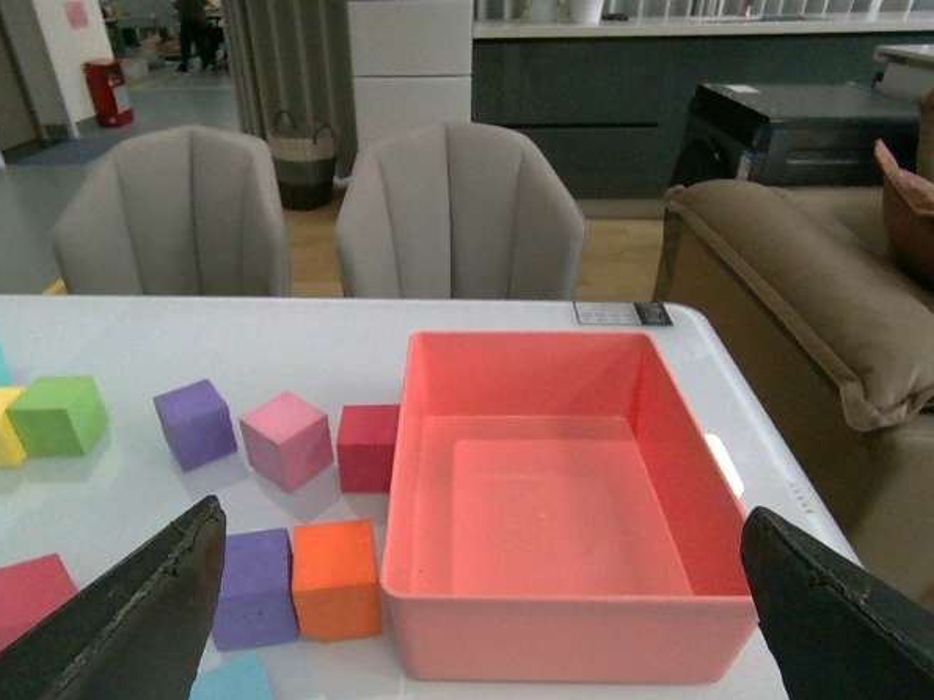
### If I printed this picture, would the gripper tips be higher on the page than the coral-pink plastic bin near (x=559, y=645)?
yes

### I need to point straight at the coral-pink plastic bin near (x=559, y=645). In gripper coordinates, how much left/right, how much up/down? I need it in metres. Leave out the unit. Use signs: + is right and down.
[0.074, 0.278]

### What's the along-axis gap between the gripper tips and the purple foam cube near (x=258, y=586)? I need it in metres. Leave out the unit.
0.224

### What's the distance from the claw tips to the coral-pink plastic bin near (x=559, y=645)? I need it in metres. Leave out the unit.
0.343

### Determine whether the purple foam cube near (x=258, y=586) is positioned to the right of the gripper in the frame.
no

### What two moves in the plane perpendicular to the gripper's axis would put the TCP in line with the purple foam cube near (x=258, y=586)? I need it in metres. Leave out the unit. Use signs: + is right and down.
[-0.128, 0.264]

